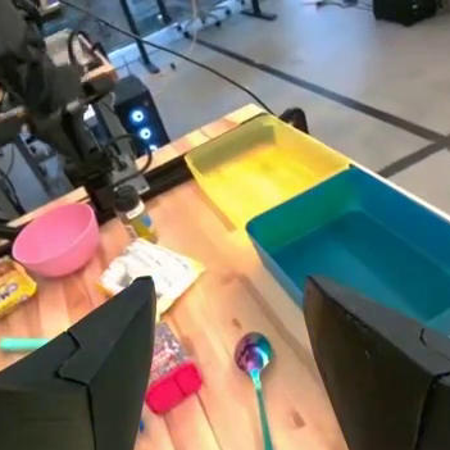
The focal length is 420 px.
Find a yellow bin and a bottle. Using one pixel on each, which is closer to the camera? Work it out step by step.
Yellow bin: pixel (257, 166), depth: about 79.3 cm
Bottle: pixel (128, 204), depth: about 66.1 cm
Compare the depths: 66.1 < 79.3
Answer: bottle
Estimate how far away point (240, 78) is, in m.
3.378
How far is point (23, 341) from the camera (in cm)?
60.8
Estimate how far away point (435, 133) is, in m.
2.052
